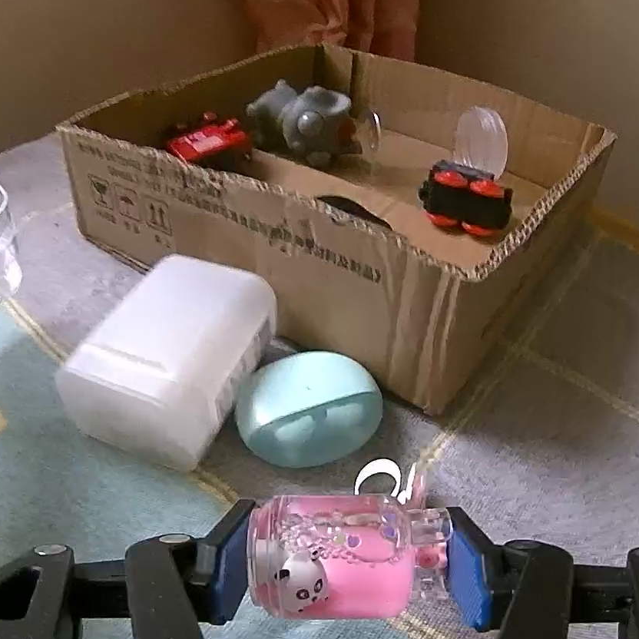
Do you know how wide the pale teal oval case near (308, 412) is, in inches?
Approximately 2.3 inches
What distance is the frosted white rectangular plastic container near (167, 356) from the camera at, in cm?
Approximately 20.6 centimeters
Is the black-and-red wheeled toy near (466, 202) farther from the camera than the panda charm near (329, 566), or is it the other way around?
The black-and-red wheeled toy
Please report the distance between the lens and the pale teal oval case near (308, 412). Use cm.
Approximately 21.8 centimeters
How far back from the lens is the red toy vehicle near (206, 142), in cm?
Approximately 32.1 centimeters
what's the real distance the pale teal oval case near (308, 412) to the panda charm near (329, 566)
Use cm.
Approximately 10.4 centimeters
